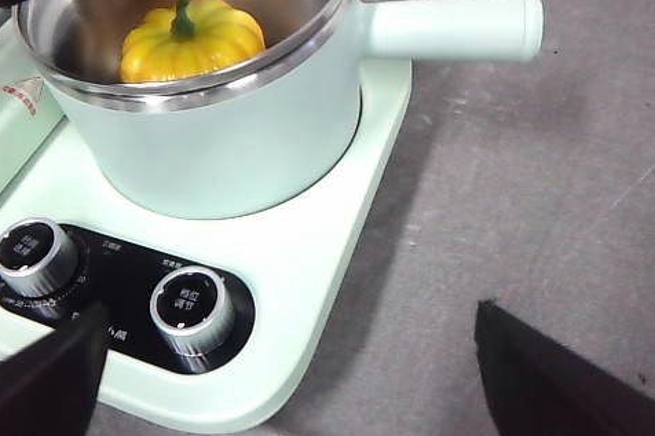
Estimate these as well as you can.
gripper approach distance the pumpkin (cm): 21.1
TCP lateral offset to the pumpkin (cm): 4.9 to the left
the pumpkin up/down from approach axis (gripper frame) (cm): 2.3 up
